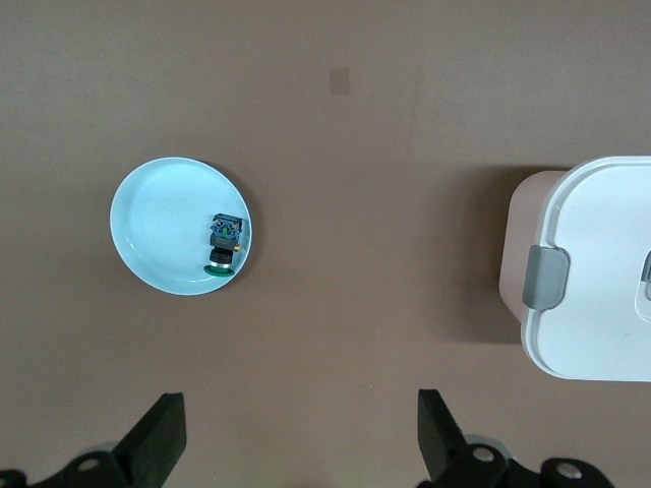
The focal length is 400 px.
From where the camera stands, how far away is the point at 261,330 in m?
0.57

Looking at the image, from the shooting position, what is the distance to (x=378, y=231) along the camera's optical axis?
0.53m

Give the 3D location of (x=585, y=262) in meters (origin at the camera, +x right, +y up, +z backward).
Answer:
(0.253, -0.014, -0.385)

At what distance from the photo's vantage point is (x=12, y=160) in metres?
0.51

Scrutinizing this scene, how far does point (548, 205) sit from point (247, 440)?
545 mm

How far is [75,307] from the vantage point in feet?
1.85

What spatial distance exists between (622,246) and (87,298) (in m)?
0.66

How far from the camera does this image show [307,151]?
50.5 cm

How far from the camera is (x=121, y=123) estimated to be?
0.50 metres

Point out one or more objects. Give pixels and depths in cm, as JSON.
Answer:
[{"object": "blue plate", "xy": [164, 229], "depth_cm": 53.2}, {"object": "small blue switch", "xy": [225, 245], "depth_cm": 51.0}]

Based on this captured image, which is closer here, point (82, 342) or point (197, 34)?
point (197, 34)

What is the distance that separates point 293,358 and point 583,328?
1.220 ft

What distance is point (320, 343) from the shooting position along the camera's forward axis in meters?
0.58

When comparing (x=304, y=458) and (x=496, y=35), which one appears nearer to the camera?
(x=496, y=35)

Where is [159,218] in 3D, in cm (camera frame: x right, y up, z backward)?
(-22.8, 4.1, -52.8)

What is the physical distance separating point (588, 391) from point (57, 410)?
0.82 metres

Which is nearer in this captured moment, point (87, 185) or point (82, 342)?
point (87, 185)

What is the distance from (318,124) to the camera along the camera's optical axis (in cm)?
49.6
